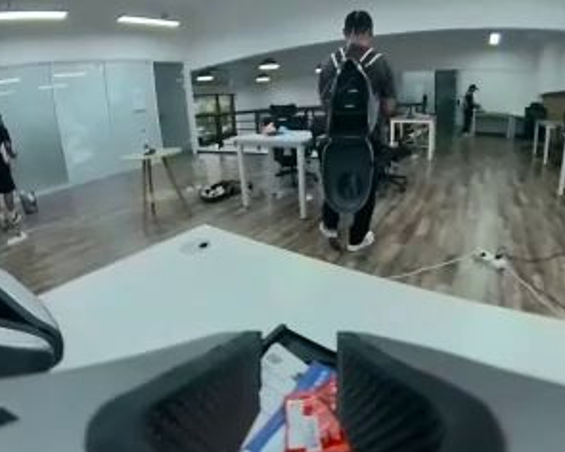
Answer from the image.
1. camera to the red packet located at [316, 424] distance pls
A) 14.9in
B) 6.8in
B) 6.8in
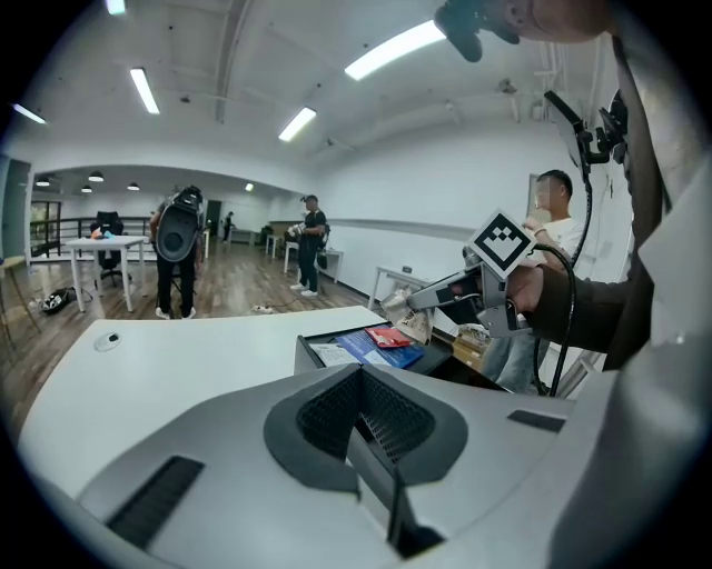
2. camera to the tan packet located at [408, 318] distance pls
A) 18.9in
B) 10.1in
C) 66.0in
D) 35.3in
B) 10.1in
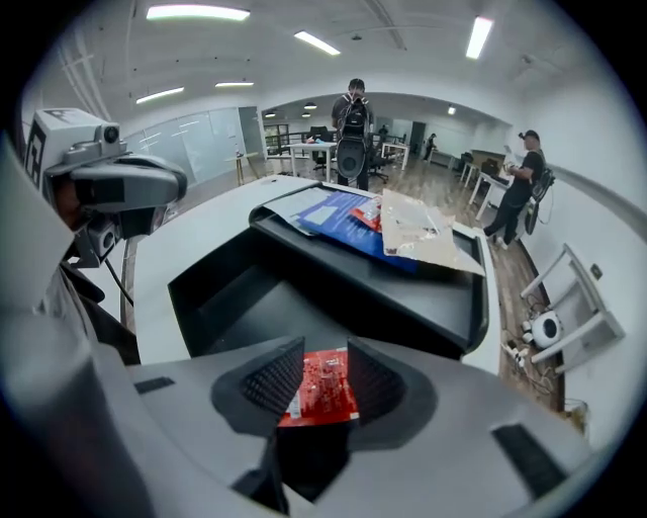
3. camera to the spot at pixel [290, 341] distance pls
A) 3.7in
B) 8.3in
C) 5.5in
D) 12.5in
A) 3.7in
